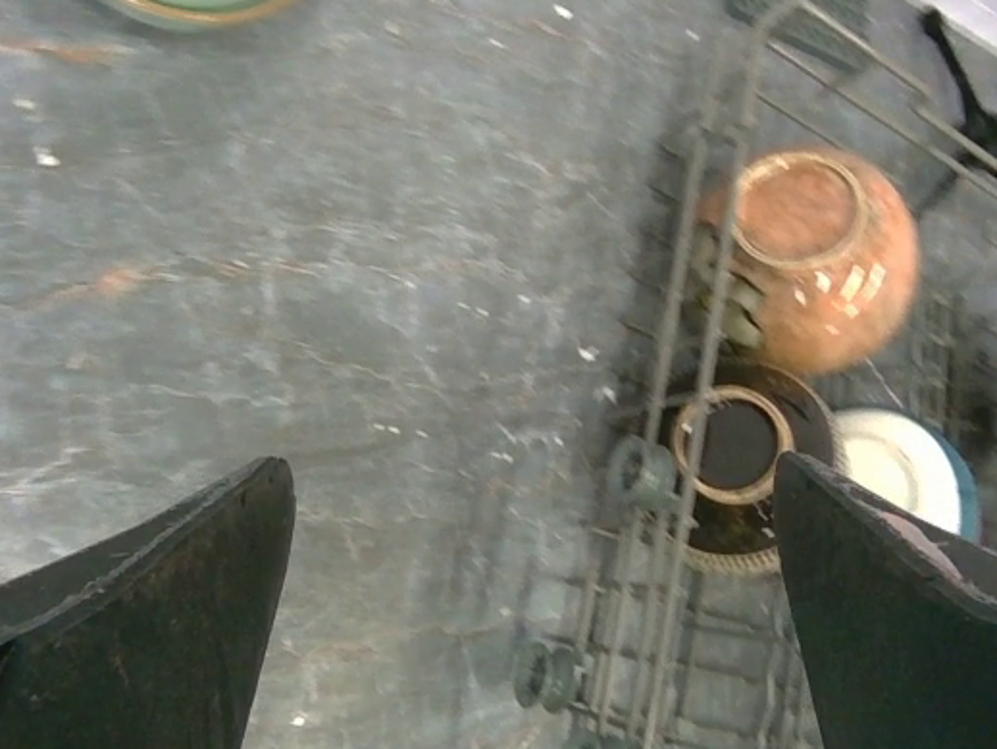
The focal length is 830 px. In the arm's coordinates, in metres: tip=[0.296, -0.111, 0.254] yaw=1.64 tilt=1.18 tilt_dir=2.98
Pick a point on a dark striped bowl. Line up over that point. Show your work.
Dark striped bowl: pixel (732, 447)
Spot straight below the gripper: (257, 532)
Error right in the picture ≈ 0.189 m
Error up in the picture ≈ 0.037 m
Picture right, in the arm's axes = (cos(yaw), sin(yaw)) = (cos(1.64), sin(1.64)) = (-0.069, 0.998)
Picture up, in the arm's axes = (-sin(yaw), cos(yaw)) = (-0.998, -0.069)
Move = error right × picture right + error up × picture up = 0.189 × (-0.069, 0.998) + 0.037 × (-0.998, -0.069) = (-0.050, 0.186) m
Goal = tip + move = (0.296, -0.111) + (-0.050, 0.186) = (0.246, 0.075) m
Distance to move = √((-0.050)² + 0.186²) = 0.193 m
Lined up to begin with (within 0.02 m)? 0.193 ≥ 0.02, so no
